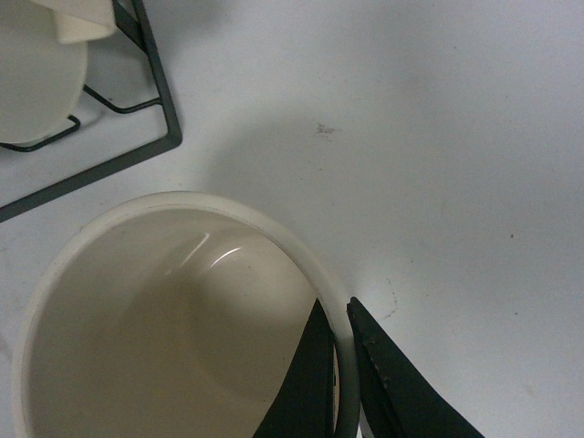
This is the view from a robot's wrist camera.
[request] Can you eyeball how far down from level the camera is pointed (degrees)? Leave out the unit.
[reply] 76
